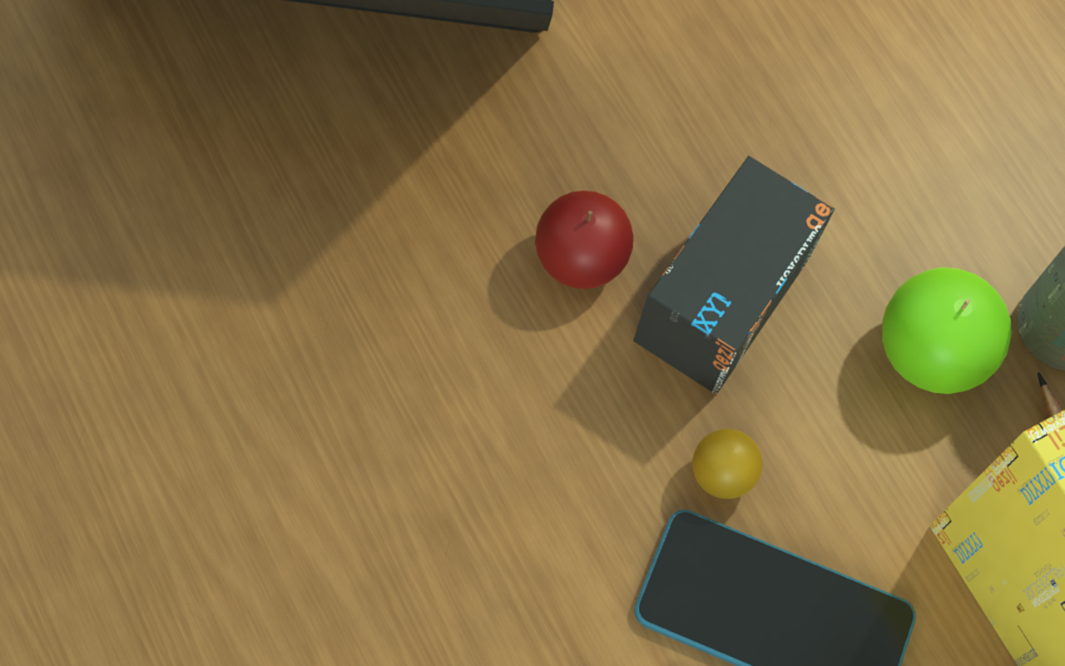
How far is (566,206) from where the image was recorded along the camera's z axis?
1.088m

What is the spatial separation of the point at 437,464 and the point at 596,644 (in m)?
0.148

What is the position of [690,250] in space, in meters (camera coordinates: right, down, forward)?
(0.096, -0.050, 1.058)

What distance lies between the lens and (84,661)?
101.3cm

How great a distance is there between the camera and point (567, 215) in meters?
1.083

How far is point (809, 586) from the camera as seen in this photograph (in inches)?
41.39

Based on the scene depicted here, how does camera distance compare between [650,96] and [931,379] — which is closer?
[931,379]

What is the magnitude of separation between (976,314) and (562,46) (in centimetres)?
34.0

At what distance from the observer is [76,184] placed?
1130 millimetres

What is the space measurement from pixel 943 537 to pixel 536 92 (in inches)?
15.67

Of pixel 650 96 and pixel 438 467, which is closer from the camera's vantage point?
pixel 438 467

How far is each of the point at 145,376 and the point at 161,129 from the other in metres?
0.175

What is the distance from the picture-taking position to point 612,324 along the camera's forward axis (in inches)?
43.99

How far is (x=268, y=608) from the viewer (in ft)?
3.387

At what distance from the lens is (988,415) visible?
111.1 centimetres

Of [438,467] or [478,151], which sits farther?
[478,151]

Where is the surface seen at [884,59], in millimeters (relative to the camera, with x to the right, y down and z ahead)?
(245, -190, 1208)

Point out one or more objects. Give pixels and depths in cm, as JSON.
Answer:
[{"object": "ball", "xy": [727, 464], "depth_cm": 104.2}, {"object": "box", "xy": [731, 274], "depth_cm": 105.4}]
